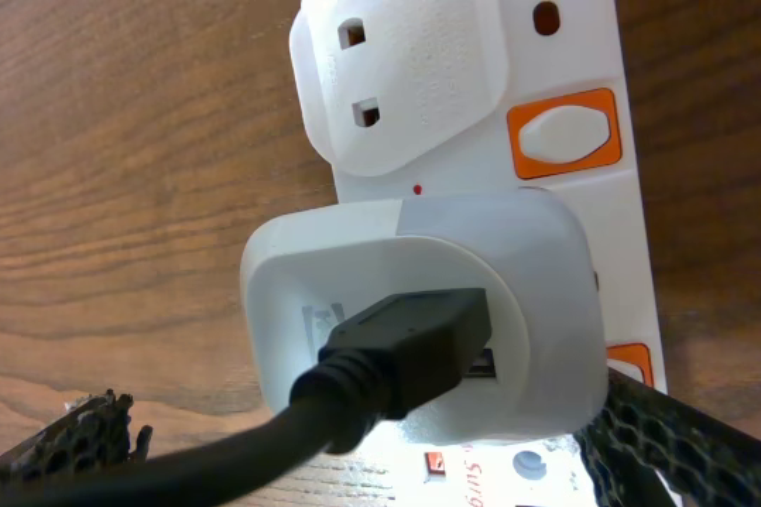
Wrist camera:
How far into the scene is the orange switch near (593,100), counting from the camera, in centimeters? About 9.2 cm
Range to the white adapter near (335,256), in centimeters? About 8.1 cm
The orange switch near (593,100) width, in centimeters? About 2.1 cm
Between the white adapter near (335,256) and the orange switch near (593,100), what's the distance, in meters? About 0.062 m
